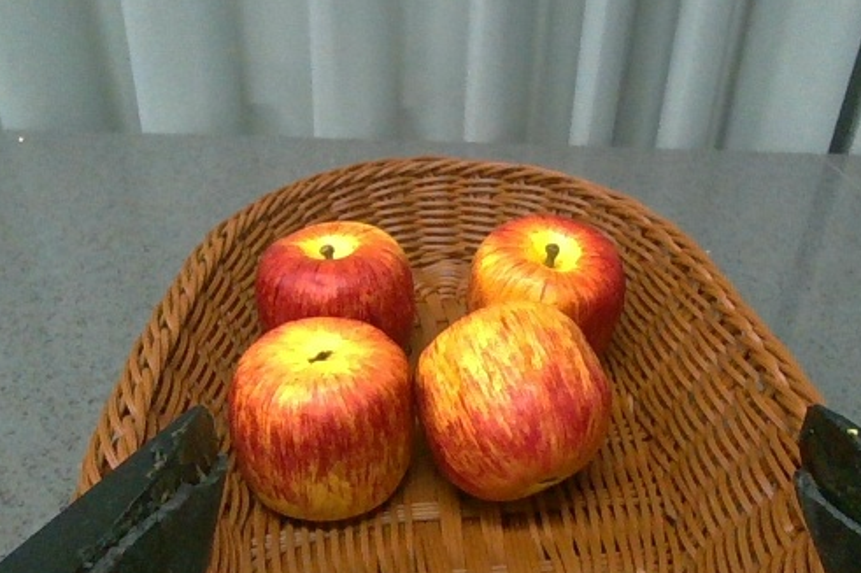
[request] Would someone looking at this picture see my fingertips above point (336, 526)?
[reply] yes
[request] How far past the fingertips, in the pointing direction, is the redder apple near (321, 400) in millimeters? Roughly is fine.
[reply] 99 millimeters
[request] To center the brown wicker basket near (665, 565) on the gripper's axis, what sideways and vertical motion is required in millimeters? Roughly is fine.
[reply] 72 millimeters right; 140 millimeters down
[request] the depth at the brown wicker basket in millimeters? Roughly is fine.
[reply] 242 millimeters
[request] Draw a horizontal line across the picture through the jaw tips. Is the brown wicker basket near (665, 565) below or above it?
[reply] below
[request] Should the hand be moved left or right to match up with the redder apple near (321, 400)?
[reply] left
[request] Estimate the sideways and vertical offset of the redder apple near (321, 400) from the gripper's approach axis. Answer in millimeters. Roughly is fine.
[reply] 45 millimeters left; 82 millimeters down
